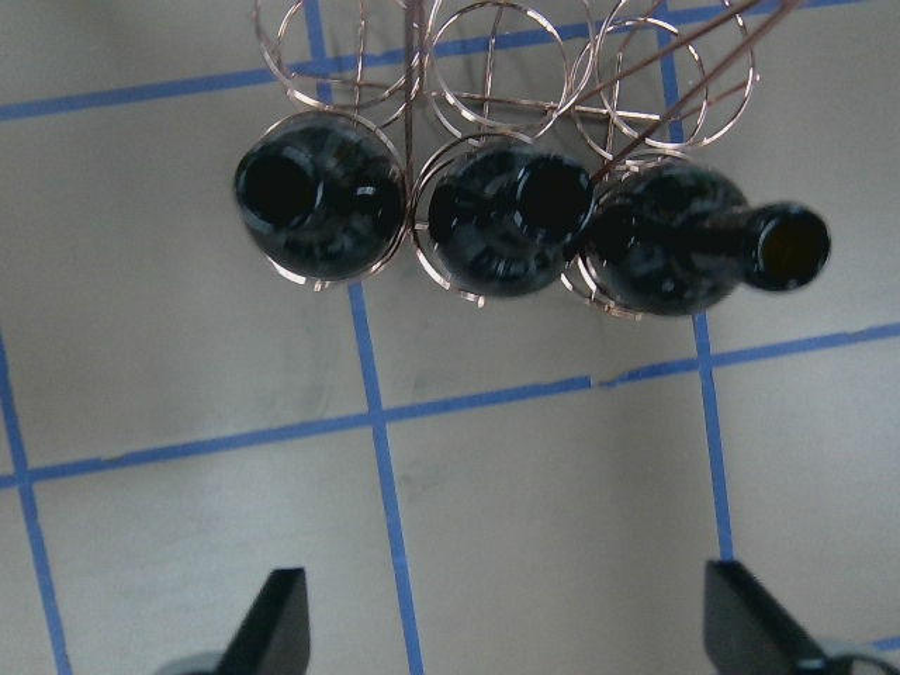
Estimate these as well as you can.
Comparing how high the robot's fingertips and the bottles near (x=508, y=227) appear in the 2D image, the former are lower.
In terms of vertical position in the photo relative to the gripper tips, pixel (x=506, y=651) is further down.
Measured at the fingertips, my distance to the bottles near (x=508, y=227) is 11.8 centimeters.
